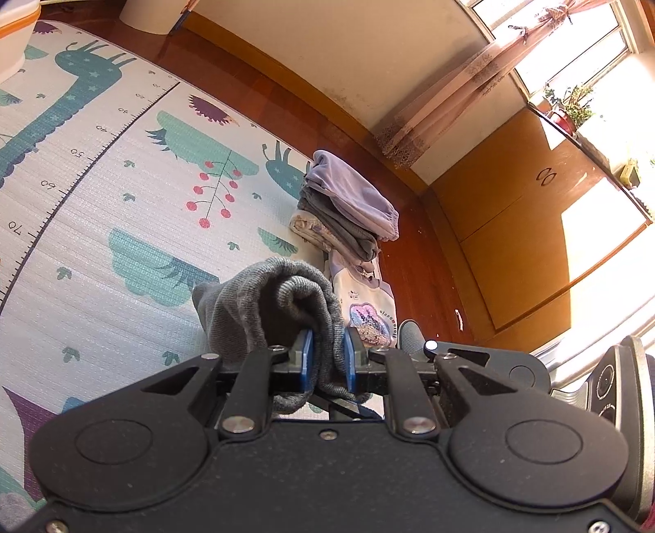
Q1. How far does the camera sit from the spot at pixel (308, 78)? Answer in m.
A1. 1.37 m

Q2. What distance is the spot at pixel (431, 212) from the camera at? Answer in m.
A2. 1.78 m

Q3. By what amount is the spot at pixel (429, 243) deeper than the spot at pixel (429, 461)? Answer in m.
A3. 1.47 m

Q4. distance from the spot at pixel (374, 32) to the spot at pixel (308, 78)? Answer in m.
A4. 0.43 m

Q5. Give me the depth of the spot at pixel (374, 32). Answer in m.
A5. 1.19 m

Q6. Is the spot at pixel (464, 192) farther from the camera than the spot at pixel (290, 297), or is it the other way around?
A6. The spot at pixel (464, 192)

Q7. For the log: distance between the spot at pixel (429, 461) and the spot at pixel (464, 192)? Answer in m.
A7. 1.81 m

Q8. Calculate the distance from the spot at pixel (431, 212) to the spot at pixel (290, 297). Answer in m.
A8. 1.79 m

